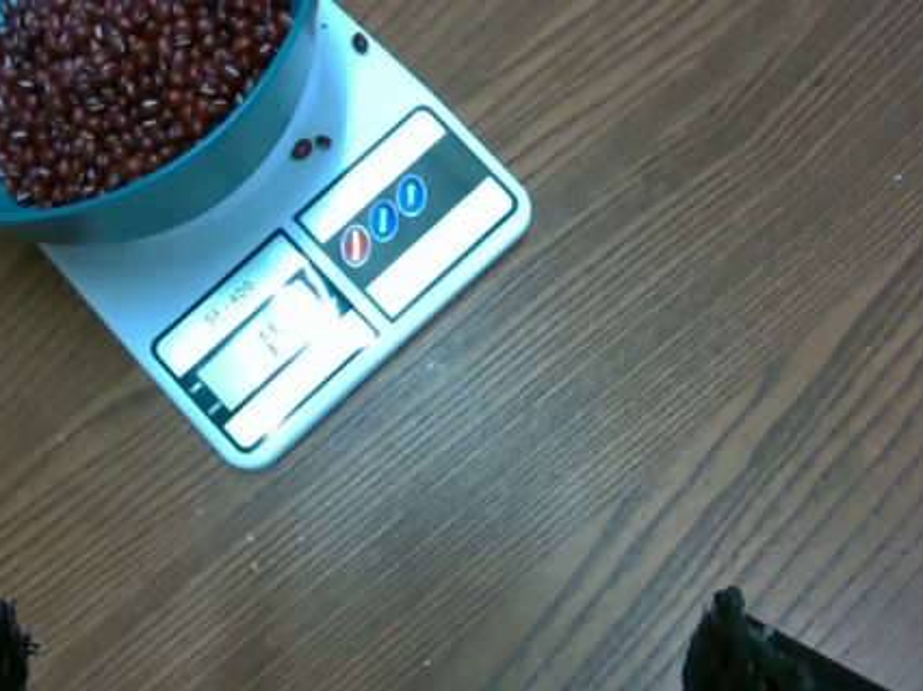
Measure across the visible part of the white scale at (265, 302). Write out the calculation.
True size ≈ 15.2 cm
Edges: (144, 368), (443, 104)
Size in pixels = √((443 - 144)² + (368 - 104)²) = 399 px
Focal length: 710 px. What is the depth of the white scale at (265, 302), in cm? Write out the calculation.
Depth = focal length · true size / size in pixels = 710 · 15.2 / 399 = 27.0 cm
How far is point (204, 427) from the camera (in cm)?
26.2
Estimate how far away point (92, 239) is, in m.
0.219
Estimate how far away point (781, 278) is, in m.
0.268
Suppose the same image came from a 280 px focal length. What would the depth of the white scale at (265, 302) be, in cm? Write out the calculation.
Depth = focal length · true size / size in pixels = 280 · 15.2 / 399 = 10.7 cm
